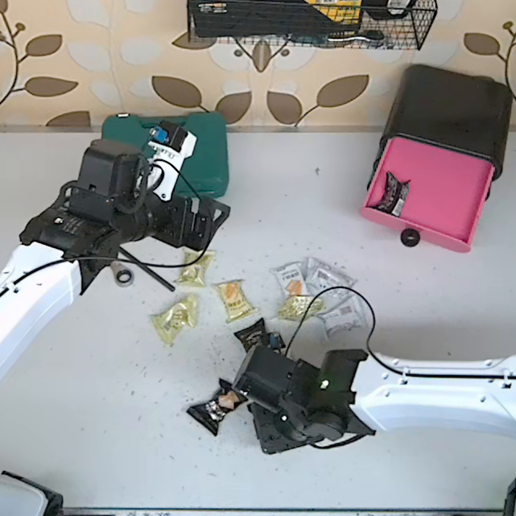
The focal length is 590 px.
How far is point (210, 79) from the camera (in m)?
1.168
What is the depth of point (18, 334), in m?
0.501
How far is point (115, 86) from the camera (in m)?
1.188
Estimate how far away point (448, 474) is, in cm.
81.7
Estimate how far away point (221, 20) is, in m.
0.865
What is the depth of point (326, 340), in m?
0.925
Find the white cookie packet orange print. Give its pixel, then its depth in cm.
(291, 276), 99.3 cm
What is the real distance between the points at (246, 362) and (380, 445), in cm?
30.5
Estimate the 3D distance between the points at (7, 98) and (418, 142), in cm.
80.8
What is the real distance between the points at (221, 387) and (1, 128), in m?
0.751
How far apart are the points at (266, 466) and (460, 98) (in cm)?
72.5
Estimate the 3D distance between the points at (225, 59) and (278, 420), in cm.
66.8
